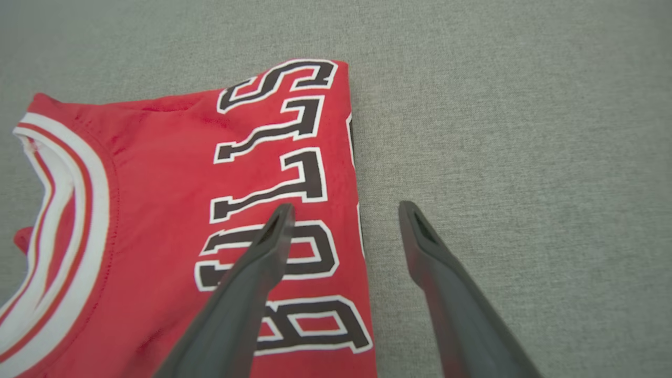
Q1. Which is further into the scene, point (523,150) or point (423,276)?
A1. point (523,150)

Q2. Distance of point (588,319) from the lens (cm)?
A2. 12.0

Q3. Range to point (167,203) (cm)?
A3. 13.4

Q4. Give an estimate of the distance between point (167,203) and point (523,150). (Unit: cm)
A4. 19.8

Q5. What distance is there between point (555,182) and point (158,270) (cm)?
A5. 21.0

